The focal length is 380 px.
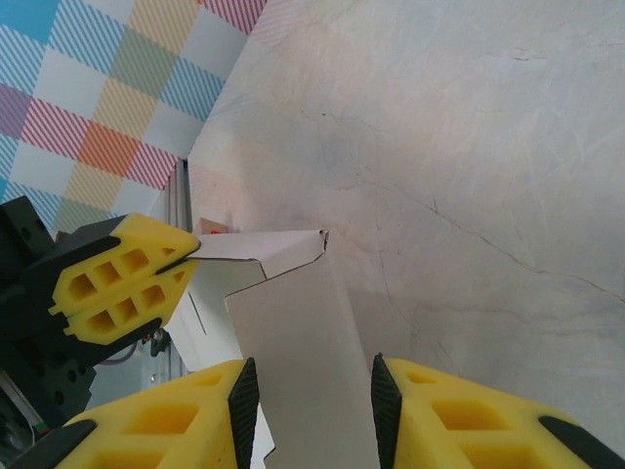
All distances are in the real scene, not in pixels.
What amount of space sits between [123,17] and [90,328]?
59.9cm

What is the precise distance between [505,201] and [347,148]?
0.134 m

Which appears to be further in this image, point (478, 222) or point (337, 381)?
point (478, 222)

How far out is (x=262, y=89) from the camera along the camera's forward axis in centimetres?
47.0

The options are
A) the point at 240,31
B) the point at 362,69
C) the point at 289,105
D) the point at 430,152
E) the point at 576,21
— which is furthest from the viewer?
the point at 240,31

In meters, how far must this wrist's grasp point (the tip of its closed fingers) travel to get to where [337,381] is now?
0.027

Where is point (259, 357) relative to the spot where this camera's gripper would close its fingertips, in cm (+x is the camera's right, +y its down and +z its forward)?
(-1.5, -0.2, 1.2)

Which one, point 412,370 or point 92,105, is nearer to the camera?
point 412,370

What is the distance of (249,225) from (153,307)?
201 millimetres

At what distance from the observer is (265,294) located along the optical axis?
0.106 meters

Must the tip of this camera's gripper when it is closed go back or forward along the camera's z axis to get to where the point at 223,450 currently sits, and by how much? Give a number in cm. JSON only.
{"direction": "back", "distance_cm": 2.8}

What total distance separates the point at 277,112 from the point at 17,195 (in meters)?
0.591

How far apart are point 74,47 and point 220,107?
244 mm

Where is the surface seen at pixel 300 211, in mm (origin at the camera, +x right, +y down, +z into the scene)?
(-6, -19, 302)

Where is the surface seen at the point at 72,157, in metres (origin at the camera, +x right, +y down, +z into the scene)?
(-0.430, -0.143, 0.696)

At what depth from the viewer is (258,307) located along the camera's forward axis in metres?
0.105

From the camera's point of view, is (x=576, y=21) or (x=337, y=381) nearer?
(x=337, y=381)

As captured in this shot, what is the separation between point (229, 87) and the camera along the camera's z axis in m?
0.605

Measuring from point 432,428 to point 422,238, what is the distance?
0.469 ft

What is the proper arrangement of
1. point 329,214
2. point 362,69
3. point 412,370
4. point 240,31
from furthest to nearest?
point 240,31, point 362,69, point 329,214, point 412,370

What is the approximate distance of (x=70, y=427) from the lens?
0.061m

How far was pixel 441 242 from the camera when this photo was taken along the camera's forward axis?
0.183 meters

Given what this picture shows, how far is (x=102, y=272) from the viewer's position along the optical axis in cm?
16.7

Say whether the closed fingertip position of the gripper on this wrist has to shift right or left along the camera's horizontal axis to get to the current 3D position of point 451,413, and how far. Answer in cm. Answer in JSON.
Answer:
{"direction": "right", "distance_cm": 2.5}

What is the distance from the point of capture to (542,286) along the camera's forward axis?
0.461 ft

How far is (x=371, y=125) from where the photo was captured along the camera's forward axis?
26.0 cm

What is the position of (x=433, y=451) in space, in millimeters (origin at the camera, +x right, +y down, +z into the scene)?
(18, 30, 53)
